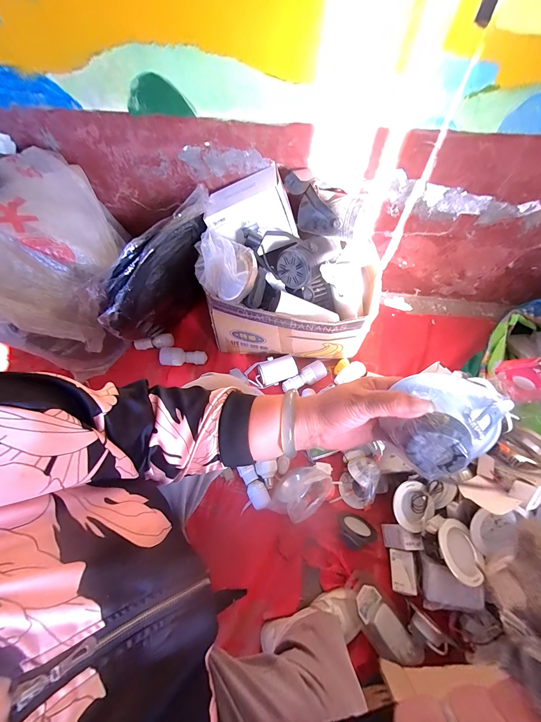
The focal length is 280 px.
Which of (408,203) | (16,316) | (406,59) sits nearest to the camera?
(406,59)

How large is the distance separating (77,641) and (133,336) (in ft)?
2.29

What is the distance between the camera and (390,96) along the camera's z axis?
21.90 inches

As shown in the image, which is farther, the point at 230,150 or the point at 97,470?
the point at 230,150

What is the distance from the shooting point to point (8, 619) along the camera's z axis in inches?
5.52

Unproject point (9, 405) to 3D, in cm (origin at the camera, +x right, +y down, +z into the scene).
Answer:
(-15.8, 2.7, 17.0)

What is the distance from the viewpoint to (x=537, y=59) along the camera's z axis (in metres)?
0.48

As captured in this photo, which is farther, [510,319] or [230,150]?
[510,319]

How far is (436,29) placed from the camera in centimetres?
47.2

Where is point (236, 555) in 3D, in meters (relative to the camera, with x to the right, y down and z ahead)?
(-0.087, 0.493, 0.713)

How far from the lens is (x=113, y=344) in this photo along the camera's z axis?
95.0cm

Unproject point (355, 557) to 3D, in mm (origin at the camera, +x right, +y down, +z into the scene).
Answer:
(206, 475, 681)

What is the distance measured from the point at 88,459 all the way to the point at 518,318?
105.9cm

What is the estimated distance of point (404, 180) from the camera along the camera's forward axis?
2.247ft

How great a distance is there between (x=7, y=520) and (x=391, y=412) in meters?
0.28

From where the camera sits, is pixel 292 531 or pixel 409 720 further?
pixel 292 531

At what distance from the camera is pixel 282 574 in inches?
26.83

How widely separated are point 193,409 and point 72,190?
31.76 inches

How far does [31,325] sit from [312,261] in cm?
70.3

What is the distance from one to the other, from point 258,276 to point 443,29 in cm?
51.1

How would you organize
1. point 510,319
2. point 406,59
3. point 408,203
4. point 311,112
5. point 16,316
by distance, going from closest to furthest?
point 406,59 → point 311,112 → point 16,316 → point 408,203 → point 510,319

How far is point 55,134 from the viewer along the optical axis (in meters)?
0.77

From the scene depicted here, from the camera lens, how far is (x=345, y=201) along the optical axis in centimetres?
64.9
